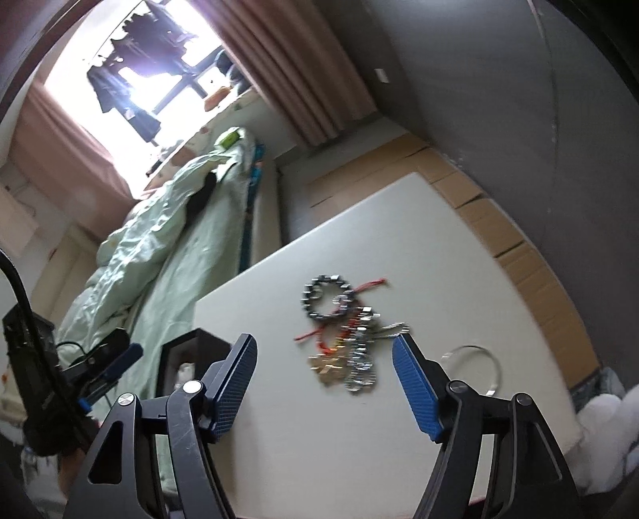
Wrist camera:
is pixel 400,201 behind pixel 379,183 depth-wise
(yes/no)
no
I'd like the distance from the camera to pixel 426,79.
The range from the camera to pixel 426,79 is 0.597m.
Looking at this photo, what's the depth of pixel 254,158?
Pixel 254,158 sits 1.157m from the camera.
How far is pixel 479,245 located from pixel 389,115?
Going straight from pixel 479,245 to pixel 389,115 covers 1.451m.
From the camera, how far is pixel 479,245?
Measured from the camera, pixel 479,245 is 0.200m away.
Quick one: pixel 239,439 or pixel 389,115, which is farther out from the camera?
Of pixel 389,115 and pixel 239,439, the more remote from the camera is pixel 389,115.
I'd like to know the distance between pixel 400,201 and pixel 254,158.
The straight-line distance between pixel 400,201 and pixel 254,158 is 1.112m.
